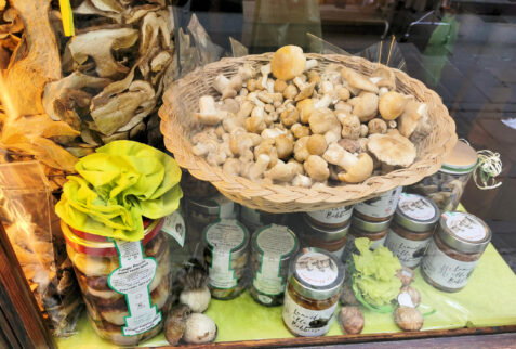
the pile of mushrooms in basket camera distance (millimetres): 801
viewer distance to the spot at pixel column 210, row 61 (millimetres): 840
dist the glass jar located at column 122, row 282 to the pile of mushrooms in basket located at column 308, row 124 (millimetres): 301
the spot at pixel column 295, row 37 behind the glass jar located at column 122, row 282 (depth) (millimetres): 111
depth of the small squat jar located at column 313, row 293 (millimetres): 771
